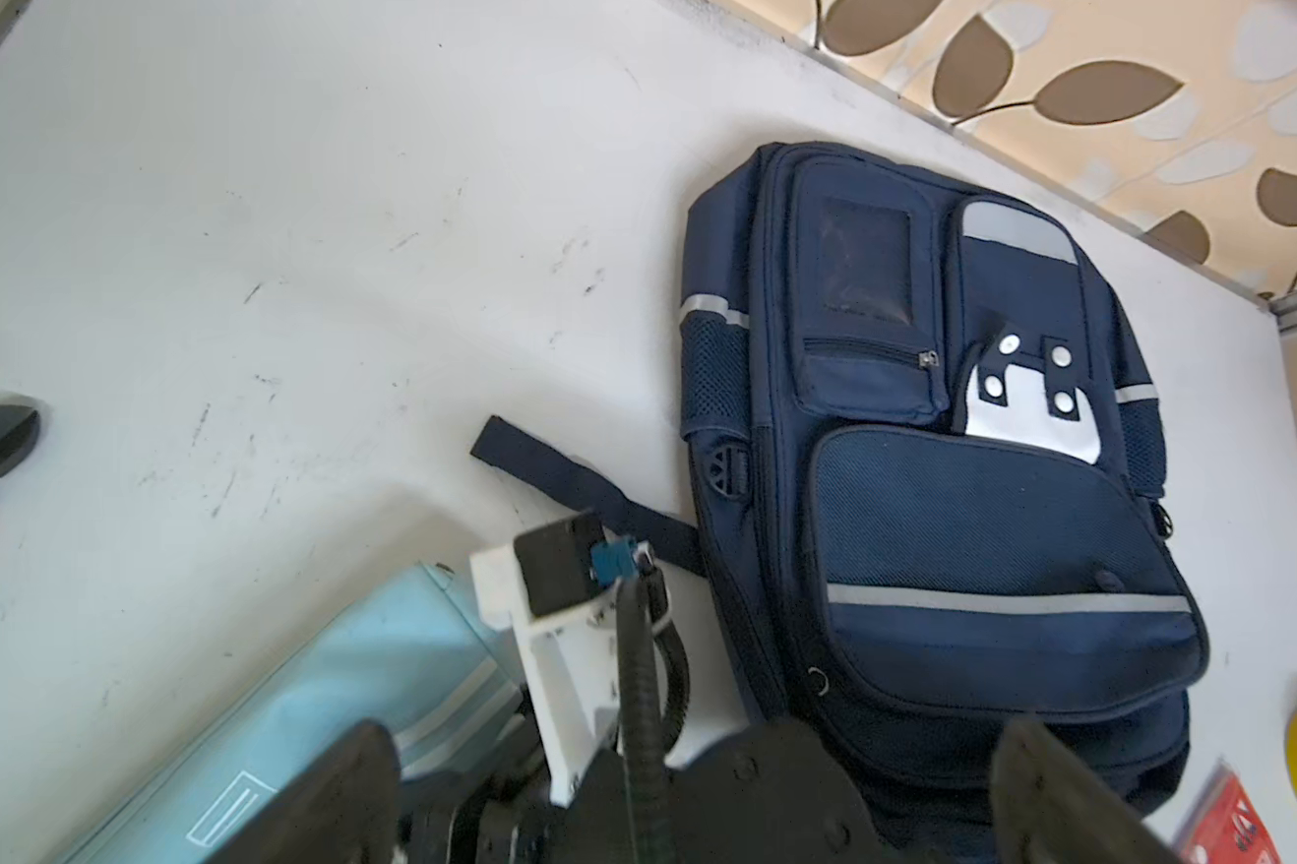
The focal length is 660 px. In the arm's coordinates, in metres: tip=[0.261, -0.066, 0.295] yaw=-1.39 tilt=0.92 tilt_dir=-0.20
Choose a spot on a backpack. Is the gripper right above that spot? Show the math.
Backpack: pixel (920, 400)
Spot straight below the gripper: (454, 684)
Gap right in the image ≈ 0.267 m
Gap up in the image ≈ 0.159 m
Image right, in the arm's axes = (cos(yaw), sin(yaw)) = (cos(-1.39), sin(-1.39)) = (0.180, -0.984)
Image up, in the arm's axes = (-sin(yaw), cos(yaw)) = (0.984, 0.180)
Move = gap right * image right + gap up * image up = 0.267 * (0.180, -0.984) + 0.159 * (0.984, 0.180) = (0.205, -0.234) m
Goal = tip + move = (0.261, -0.066) + (0.205, -0.234) = (0.466, -0.300) m
Length of the move = sqrt(0.205^2 + (-0.234)^2) = 0.311 m
Lined up (within 0.02 m)? 0.311 >= 0.02, so no
